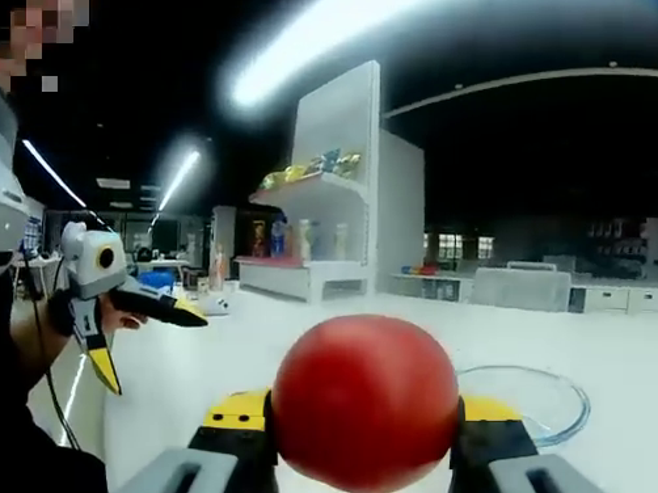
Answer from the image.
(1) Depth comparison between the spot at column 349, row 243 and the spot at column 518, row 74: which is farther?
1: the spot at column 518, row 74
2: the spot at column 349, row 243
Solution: 1
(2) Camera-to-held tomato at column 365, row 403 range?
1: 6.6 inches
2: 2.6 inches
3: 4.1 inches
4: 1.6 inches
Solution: 2
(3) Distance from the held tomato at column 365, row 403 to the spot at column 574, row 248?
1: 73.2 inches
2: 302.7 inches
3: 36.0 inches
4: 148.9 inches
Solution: 4
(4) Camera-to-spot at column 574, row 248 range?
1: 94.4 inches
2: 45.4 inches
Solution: 1
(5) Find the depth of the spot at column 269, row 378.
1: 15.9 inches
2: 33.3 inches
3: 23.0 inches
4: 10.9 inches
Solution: 1
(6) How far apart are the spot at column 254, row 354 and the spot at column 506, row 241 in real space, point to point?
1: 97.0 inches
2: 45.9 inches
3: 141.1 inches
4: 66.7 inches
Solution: 3
